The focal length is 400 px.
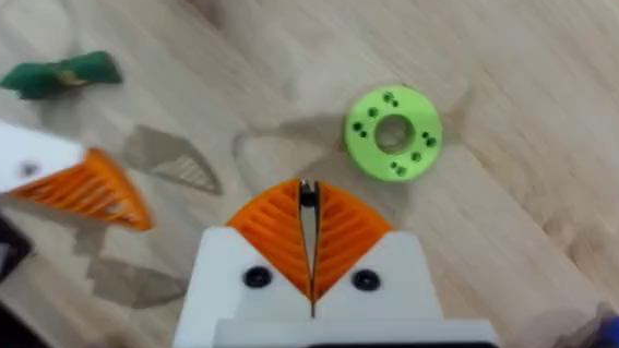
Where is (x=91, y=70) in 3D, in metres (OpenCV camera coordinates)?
(-0.198, -0.094, 0.355)

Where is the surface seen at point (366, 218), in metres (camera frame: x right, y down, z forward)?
(0.024, 0.019, 0.168)

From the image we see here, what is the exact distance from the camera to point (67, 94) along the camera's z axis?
0.38m

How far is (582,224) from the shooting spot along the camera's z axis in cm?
40.5

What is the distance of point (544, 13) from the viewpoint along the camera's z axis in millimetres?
376

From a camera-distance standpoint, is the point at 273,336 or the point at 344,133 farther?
the point at 344,133

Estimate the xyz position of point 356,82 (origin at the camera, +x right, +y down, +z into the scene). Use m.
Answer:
(0.045, -0.088, 0.383)

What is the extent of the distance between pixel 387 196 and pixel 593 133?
20.9 centimetres

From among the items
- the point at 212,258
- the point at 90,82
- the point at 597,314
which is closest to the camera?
the point at 212,258

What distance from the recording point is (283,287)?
0.13m

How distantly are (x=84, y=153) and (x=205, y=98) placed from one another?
0.577 ft

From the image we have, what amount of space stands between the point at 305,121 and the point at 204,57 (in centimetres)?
11.4

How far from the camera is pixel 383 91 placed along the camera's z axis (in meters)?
0.37

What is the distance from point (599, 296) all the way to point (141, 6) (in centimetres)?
53.8

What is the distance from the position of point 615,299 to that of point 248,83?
16.95 inches

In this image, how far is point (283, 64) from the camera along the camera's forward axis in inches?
14.96

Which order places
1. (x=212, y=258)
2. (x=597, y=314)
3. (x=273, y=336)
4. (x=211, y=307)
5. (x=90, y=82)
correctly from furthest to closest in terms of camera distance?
1. (x=597, y=314)
2. (x=90, y=82)
3. (x=212, y=258)
4. (x=211, y=307)
5. (x=273, y=336)

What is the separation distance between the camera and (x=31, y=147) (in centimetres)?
21.6

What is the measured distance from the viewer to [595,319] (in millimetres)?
418

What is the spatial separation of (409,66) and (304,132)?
0.392ft

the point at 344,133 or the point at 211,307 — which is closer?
the point at 211,307

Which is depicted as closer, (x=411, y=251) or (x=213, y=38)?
(x=411, y=251)

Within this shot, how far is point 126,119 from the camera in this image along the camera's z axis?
386mm
